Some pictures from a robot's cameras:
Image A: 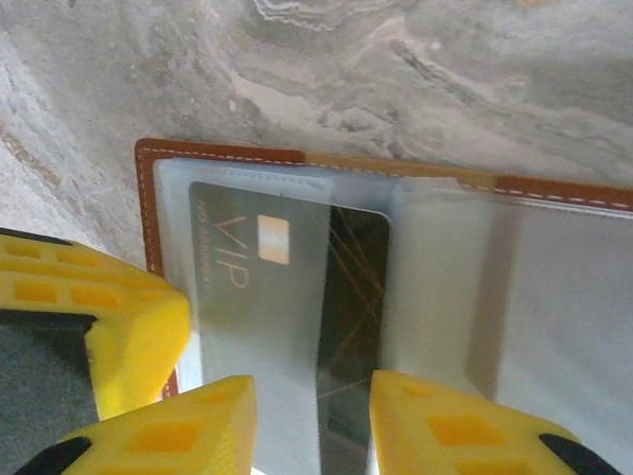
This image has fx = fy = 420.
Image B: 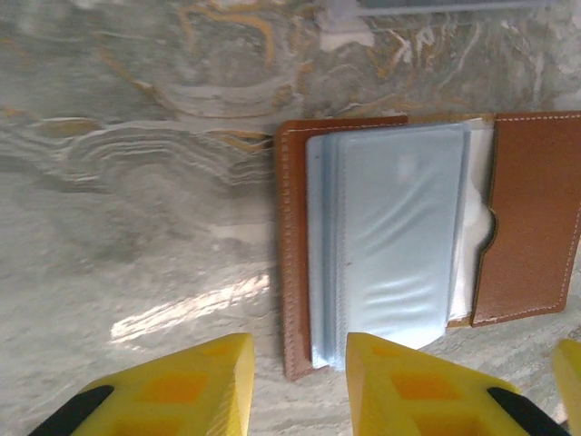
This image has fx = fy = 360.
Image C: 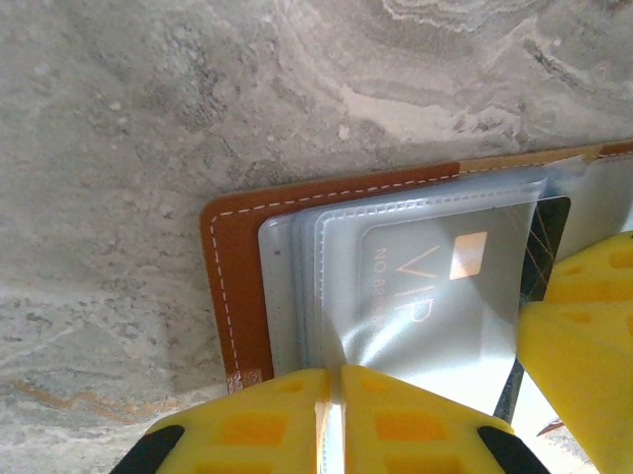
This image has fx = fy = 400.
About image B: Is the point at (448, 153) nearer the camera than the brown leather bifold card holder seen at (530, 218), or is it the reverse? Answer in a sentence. The point at (448, 153) is nearer the lens.
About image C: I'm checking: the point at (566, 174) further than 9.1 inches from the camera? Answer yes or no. no
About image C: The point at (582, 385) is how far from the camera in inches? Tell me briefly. Depth: 3.3 inches.
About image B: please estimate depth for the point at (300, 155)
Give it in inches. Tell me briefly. Roughly 4.7 inches.
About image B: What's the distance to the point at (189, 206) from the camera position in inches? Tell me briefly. 4.7 inches, roughly.
